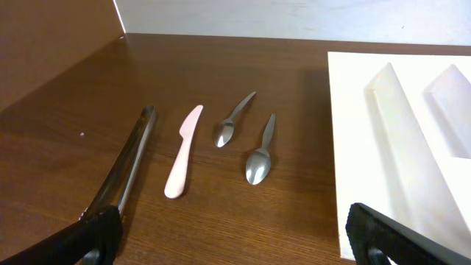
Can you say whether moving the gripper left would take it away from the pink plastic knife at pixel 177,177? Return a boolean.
False
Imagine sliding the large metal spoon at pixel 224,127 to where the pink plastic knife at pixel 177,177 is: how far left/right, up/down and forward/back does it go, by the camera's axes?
Left 5.3 centimetres / down 5.9 centimetres / back 4.8 centimetres
